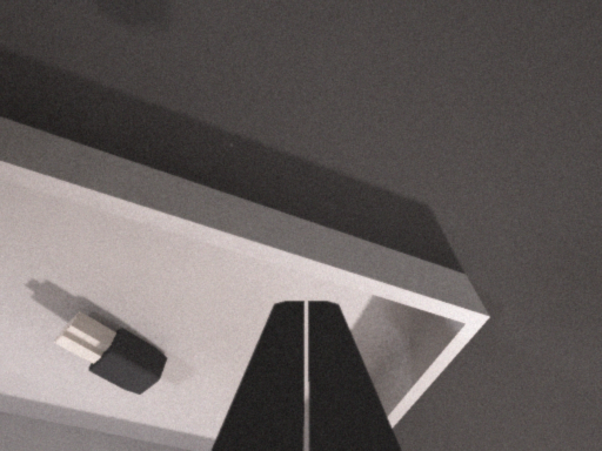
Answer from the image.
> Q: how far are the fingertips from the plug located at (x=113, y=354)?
roughly 3.3 inches
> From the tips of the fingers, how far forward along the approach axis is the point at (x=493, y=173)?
roughly 1.6 inches
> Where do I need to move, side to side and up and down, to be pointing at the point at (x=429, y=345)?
1.7 inches right, 1.6 inches down
